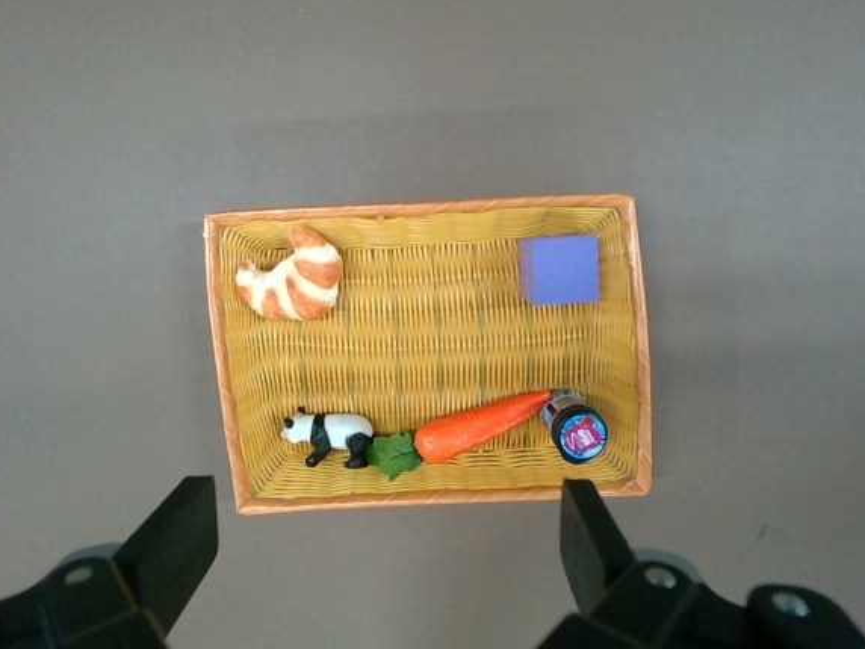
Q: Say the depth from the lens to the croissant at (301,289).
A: 54.9 centimetres
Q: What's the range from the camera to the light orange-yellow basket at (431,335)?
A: 60.2 centimetres
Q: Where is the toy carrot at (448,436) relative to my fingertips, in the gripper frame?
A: right: 3.2 centimetres; down: 11.5 centimetres; forward: 40.4 centimetres
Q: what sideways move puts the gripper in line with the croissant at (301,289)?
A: left: 10.6 centimetres
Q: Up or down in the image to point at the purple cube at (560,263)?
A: up
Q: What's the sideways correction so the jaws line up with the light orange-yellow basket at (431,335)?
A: right: 1.6 centimetres
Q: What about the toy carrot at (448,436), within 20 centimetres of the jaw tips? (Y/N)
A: N
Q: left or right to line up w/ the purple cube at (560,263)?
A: right
